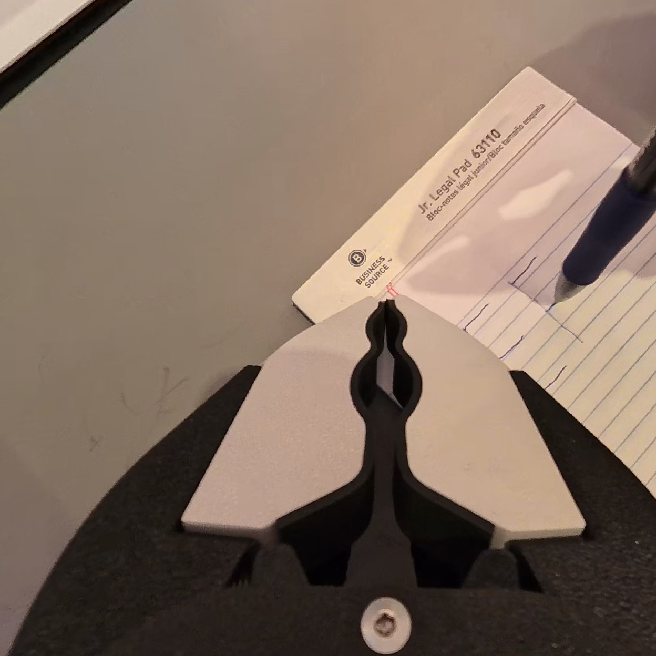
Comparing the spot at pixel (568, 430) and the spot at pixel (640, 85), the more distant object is the spot at pixel (640, 85).
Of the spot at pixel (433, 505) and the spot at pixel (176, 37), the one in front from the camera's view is the spot at pixel (433, 505).
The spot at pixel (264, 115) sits 0.171 m from the camera.
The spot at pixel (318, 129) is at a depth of 0.166 m.
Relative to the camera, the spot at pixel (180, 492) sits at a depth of 0.072 m.
